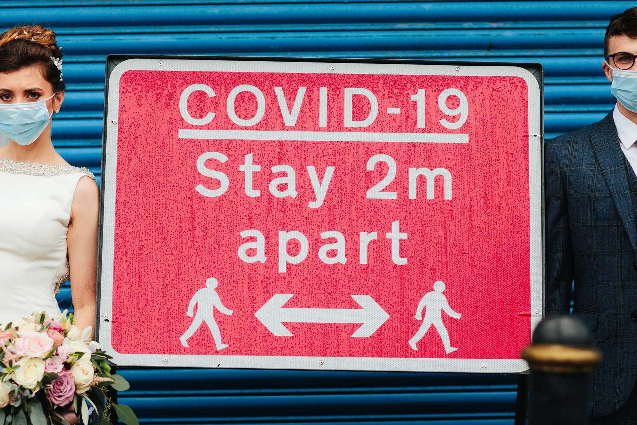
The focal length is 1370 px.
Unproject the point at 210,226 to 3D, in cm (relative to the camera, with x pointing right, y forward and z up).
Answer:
(-40, 501, -5)

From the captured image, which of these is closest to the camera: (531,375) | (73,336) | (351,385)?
(531,375)

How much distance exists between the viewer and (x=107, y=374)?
4.63 m

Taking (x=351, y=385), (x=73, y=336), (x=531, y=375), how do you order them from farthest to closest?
(x=351, y=385) > (x=73, y=336) > (x=531, y=375)

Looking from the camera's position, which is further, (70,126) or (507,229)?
(70,126)

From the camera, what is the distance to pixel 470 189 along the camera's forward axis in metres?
5.01

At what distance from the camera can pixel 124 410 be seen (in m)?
4.89

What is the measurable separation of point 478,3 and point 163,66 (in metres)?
2.80

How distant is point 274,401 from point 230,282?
2.43 metres

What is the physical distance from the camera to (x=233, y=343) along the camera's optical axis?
16.1ft

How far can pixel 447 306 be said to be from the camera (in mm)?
4925

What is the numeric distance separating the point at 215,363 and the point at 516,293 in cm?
112

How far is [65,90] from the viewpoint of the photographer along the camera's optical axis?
7.37 m

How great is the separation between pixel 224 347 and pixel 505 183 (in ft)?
3.89

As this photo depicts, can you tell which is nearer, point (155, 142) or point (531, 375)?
point (531, 375)

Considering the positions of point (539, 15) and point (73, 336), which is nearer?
point (73, 336)

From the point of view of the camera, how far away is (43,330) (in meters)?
4.52

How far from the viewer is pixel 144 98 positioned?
5.13m

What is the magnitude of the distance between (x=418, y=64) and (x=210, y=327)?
1265mm

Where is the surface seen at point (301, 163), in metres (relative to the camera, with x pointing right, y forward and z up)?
(-0.06, 5.06, 0.18)

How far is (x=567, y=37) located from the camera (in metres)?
7.45

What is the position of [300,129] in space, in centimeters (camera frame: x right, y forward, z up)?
(-7, 510, 31)

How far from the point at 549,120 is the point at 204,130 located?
291 cm
